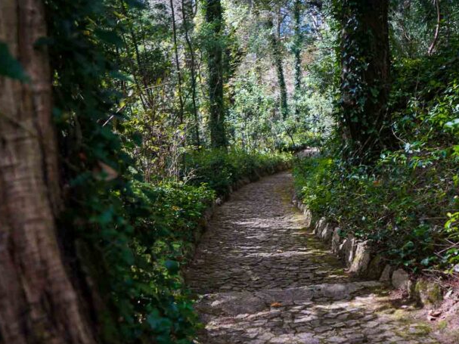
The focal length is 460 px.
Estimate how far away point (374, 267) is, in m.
5.238
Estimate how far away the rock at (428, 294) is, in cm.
403.5
